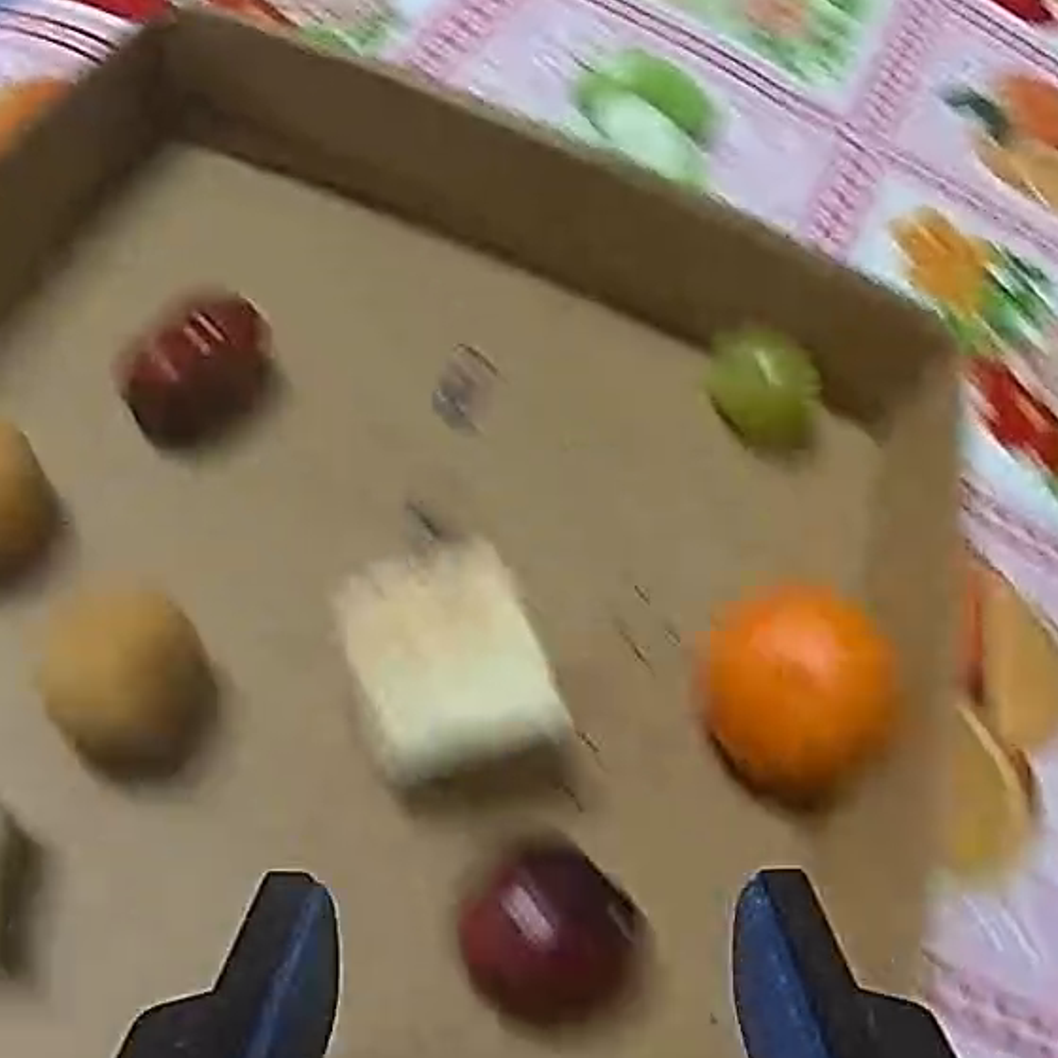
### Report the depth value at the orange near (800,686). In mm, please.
~199 mm

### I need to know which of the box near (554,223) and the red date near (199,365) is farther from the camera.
the box

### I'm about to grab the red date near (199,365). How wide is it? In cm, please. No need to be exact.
~3 cm

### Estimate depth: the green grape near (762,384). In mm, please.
~255 mm

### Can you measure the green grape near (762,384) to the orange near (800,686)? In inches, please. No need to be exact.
~3 in

